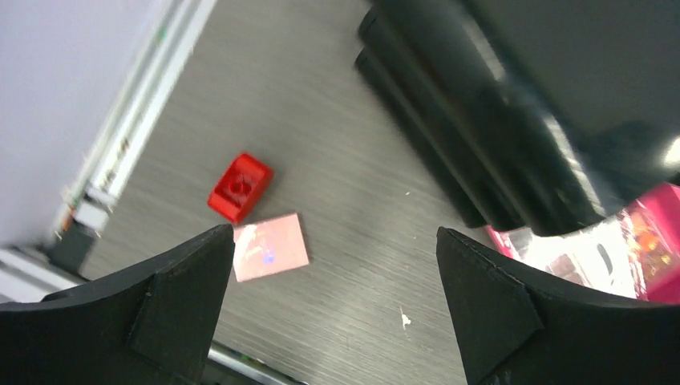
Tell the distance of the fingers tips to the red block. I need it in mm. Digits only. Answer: 194
